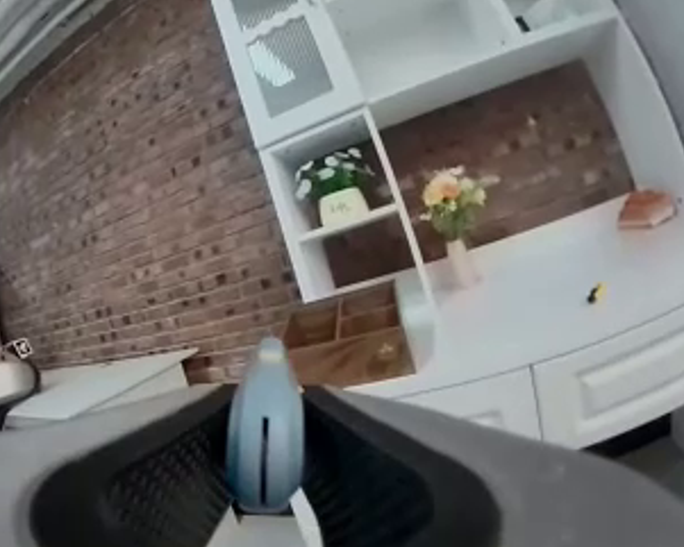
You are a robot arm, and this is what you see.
How far away from the viewer does the wooden box at [339, 332] sit?
The camera is 523 mm from the wooden box at [339, 332].
depth from camera for the spot at [180, 17]
Somewhere near 1122 mm.
need distance the wooden box at [339, 332] to the spot at [57, 19]
That's roughly 2024 mm.
So is the spot at [137, 28] further from the camera than 600 mm, would you say? Reply YES or NO.
YES.
1000 mm — is the spot at [301, 500] closer than that to the camera? Reply YES or NO.
YES.
Distance of the spot at [323, 278] from the lens?
It's about 988 mm away.
i need the depth for the spot at [57, 19]
About 1050 mm.
